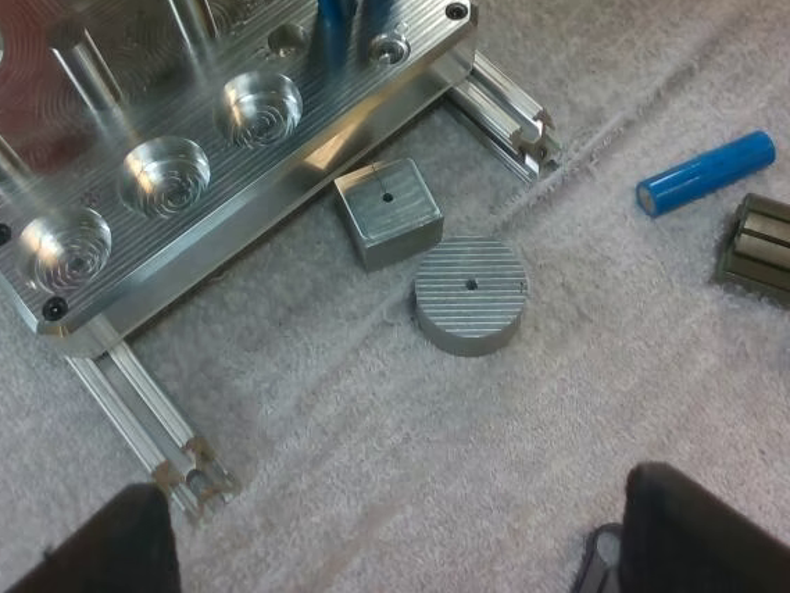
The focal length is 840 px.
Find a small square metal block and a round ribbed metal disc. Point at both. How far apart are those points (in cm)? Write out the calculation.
Small square metal block: at (383, 213), depth ~ 39.0 cm
Round ribbed metal disc: at (469, 289), depth ~ 37.4 cm
Offset in the image plane ~ 5.1 cm
Depth offset = 39.0 - 37.4 = 1.6 cm
Distance = sqrt(offset in the image plane**2 + depth offset**2) = sqrt(5.1**2 + 1.6**2) = 5.3 cm
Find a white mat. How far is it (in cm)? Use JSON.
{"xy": [320, 456], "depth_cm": 37.5}
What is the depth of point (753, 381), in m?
0.376
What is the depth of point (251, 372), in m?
0.394
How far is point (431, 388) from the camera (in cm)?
38.5
